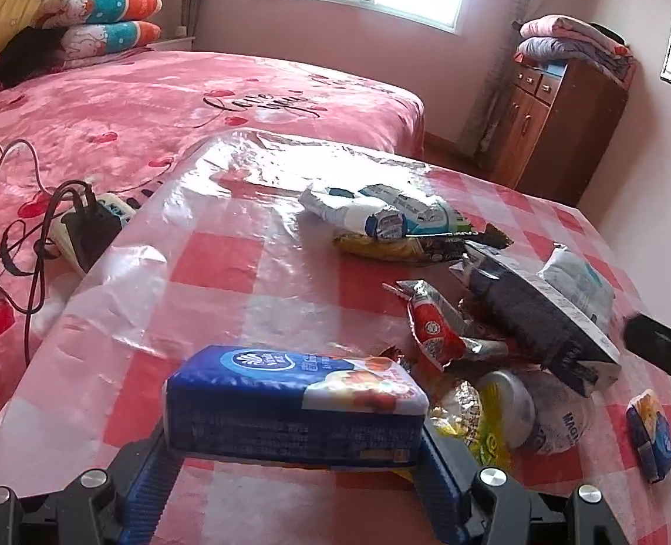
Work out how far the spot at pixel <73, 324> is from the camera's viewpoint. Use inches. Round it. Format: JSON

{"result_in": 6}

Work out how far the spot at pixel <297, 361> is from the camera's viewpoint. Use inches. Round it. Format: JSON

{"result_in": 4}

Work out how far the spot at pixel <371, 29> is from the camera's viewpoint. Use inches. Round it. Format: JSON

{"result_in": 82}

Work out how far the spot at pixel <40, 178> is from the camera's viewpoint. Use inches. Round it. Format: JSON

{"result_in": 18}

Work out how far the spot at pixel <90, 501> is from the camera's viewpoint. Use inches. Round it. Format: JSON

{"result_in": 2}

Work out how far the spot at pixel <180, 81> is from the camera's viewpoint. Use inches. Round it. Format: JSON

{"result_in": 37}

